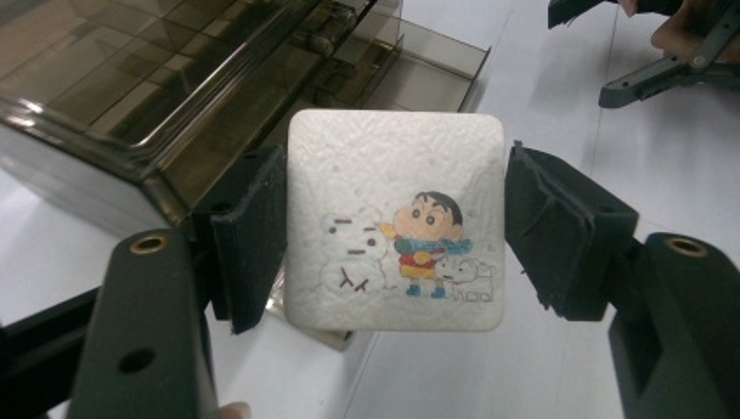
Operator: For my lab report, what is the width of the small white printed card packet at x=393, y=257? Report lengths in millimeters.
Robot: 52 mm
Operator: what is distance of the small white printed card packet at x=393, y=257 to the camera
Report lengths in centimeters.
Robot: 9.0 cm
